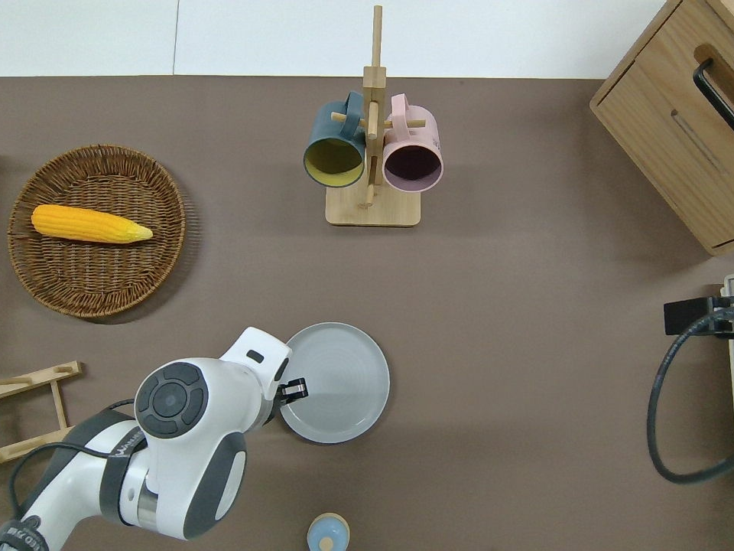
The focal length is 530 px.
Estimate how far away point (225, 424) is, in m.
0.53
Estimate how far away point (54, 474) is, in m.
0.51
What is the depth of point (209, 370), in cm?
51.8
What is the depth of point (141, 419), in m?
0.49
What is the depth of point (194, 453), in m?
0.50
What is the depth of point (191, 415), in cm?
48.6
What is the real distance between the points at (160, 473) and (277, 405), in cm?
21.4
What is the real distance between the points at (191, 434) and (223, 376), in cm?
6.4
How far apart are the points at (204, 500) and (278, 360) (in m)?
0.18
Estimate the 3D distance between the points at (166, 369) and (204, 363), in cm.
3.5
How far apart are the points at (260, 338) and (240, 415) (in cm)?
12.0
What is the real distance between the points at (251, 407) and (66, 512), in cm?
19.1
